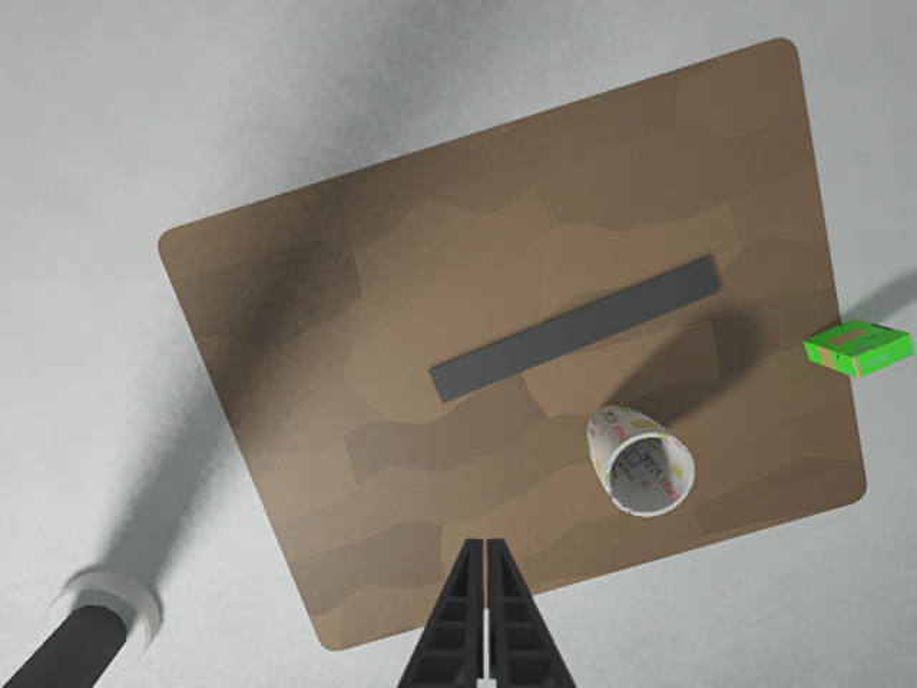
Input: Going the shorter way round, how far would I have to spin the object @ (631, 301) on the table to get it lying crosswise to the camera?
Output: approximately 22 deg
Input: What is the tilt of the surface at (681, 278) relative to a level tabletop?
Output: approximately 1 deg
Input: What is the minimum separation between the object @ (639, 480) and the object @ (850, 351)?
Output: approximately 143 mm
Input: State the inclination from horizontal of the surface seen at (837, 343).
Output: approximately 90 deg
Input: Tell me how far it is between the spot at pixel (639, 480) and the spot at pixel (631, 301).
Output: approximately 142 mm
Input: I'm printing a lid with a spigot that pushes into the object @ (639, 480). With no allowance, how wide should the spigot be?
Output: approximately 57 mm
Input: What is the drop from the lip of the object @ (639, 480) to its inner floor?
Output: approximately 85 mm
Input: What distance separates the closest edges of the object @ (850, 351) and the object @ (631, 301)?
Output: approximately 87 mm
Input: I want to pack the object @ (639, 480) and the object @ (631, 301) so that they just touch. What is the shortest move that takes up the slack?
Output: approximately 55 mm
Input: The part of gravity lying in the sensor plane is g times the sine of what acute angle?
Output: approximately 12 deg
